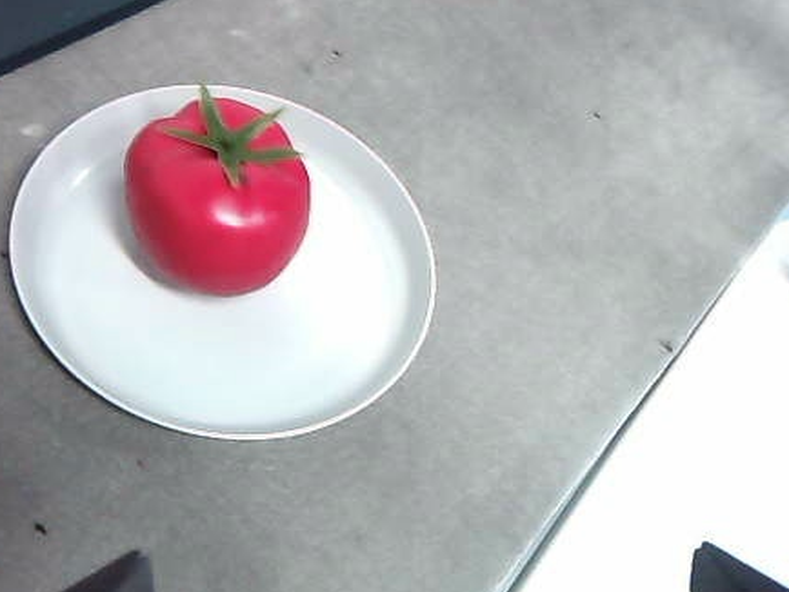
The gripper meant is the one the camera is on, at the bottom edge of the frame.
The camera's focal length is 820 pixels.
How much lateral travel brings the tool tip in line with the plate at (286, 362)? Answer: 6.4 cm to the left
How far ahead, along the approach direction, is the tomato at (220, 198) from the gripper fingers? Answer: about 22.7 cm
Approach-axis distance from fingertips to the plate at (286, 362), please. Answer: about 24.9 cm
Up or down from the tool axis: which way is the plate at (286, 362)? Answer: down
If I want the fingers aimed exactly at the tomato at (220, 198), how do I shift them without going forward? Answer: 8.2 cm to the left, 2.0 cm up
